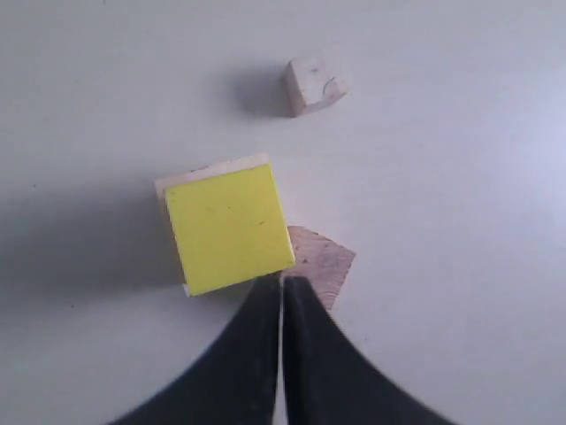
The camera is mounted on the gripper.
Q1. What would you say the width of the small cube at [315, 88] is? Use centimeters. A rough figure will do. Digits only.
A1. 5

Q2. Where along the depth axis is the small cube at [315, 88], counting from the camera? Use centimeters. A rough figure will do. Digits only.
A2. 37

